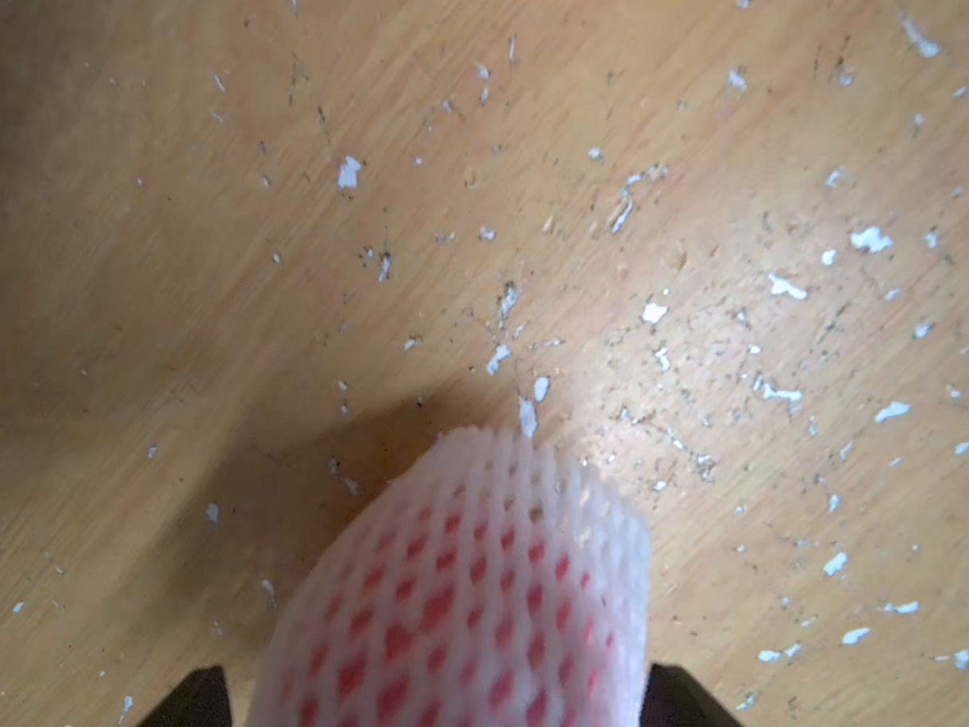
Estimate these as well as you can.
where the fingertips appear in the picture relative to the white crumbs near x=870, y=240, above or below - below
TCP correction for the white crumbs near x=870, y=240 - right 12.3 centimeters, up 5.7 centimeters
